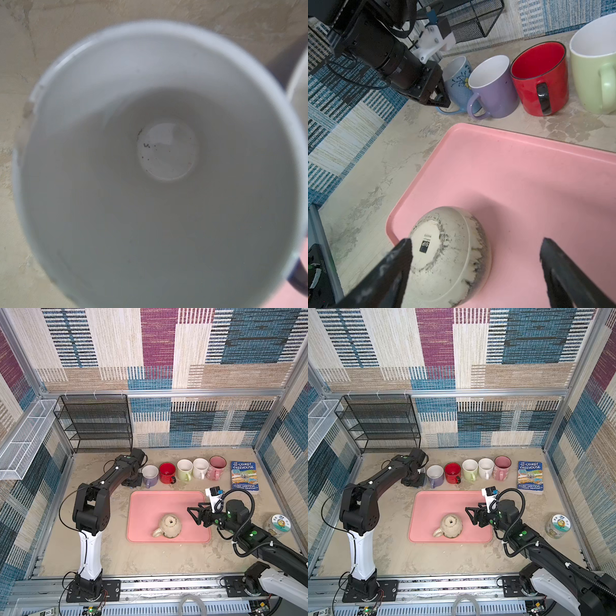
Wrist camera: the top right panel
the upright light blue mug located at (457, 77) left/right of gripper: Left
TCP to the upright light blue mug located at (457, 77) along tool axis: 30.9 centimetres
